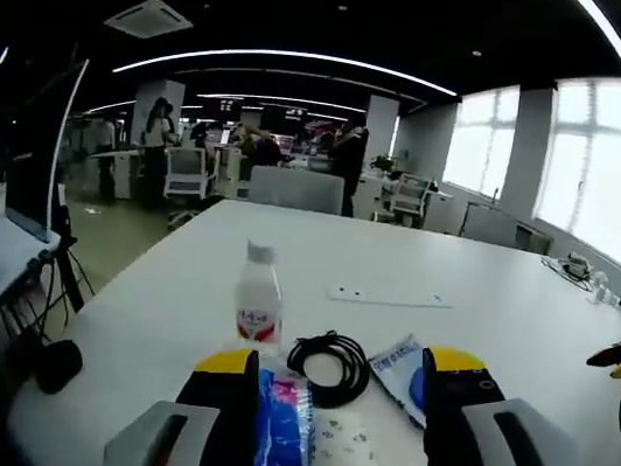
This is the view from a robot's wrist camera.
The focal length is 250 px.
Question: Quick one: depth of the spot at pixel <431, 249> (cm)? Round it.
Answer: 82 cm from the camera.

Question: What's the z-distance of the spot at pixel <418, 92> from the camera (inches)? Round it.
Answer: Roughly 181 in.

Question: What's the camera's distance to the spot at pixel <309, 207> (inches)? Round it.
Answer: That's 44 in.

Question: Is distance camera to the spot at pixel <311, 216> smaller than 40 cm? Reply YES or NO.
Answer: NO.

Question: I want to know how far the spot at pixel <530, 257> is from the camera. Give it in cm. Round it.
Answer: 95 cm from the camera.

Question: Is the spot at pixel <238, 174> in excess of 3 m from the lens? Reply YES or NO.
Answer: NO.

